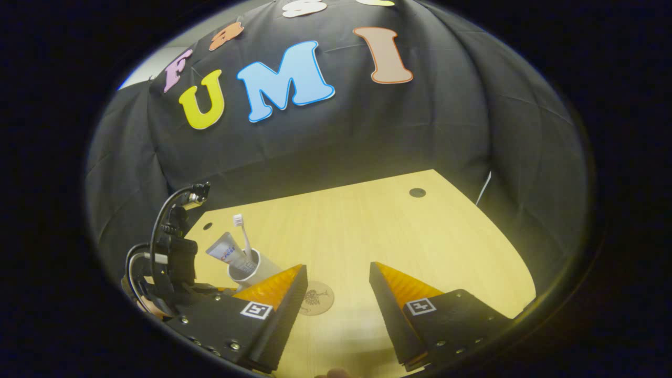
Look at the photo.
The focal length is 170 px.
What's the depth of the spot at pixel (408, 160) in this frame?
Answer: Around 0.591 m.
Please determine how far apart the spot at pixel (264, 300) and the spot at pixel (334, 175) are.
Answer: Around 0.585 m.
how much further back is the spot at pixel (476, 159) compared to the spot at pixel (273, 298)
Answer: Around 0.420 m.
